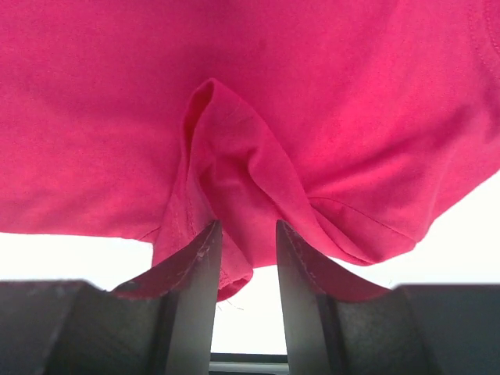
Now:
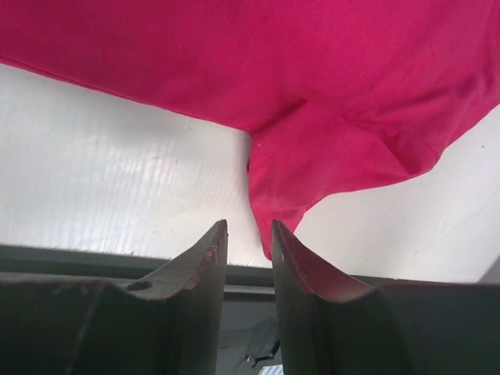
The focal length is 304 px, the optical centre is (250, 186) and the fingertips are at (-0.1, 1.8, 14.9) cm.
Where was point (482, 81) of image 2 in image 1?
[483, 116]
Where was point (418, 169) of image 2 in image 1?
[381, 255]
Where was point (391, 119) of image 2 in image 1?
[328, 191]
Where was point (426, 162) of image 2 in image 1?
[388, 245]
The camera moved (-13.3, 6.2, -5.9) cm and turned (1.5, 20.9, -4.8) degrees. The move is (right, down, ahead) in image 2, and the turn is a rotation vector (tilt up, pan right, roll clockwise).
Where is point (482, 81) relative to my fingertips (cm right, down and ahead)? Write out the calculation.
Match in image 1: (483, 116)
Lens distortion: small
Without the rotation = (483, 116) rotated by (-1.5, -20.9, 4.8) degrees = (343, 148)
Shift in x = 343 − 482 = -139 px
Pixels from centre = 343 − 250 = 93 px
Depth = (focal length × move right − pixels from centre × move ahead) / shift = (304 × (-13.3) − 93 × (-5.9)) / (-139) = (-4043.2 − (-548.7)) / (-139) = -3494.5 / (-139) = 25.1 cm
Right of the camera ≈ 19.4 cm
Down from the camera ≈ -8.6 cm
From the fingertips = (right, down, depth) − fingertips = (19.4, -8.6, 25.1) − (-0.1, 1.8, 14.9) = (19.5, -10.4, 10.2) cm
Between the fingers? no
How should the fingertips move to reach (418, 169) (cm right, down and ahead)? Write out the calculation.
Match in image 1: (381, 255)
Lens distortion: small
Without the rotation = (381, 255) rotated by (-1.5, -20.9, 4.8) degrees = (257, 263)
Shift in x = 257 − 418 = -161 px
Pixels from centre = 257 − 250 = 7 px
Depth = (focal length × move right − pixels from centre × move ahead) / shift = (304 × (-13.3) − 7 × (-5.9)) / (-161) = (-4043.2 − (-41.3)) / (-161) = -4001.9 / (-161) = 24.9 cm
Right of the camera = (x − centre x) × depth / focal length = (418 − 250) × 24.9 / 304 = 13.8 cm
Down from the camera = (y − centre y) × depth / focal length = (169 − 186) × 24.9 / 304 = -1.4 cm
From the fingertips = (right, down, depth) − fingertips = (13.8, -1.4, 24.9) − (-0.1, 1.8, 14.9) = (13.9, -3.2, 10.0) cm
Between the fingers? no
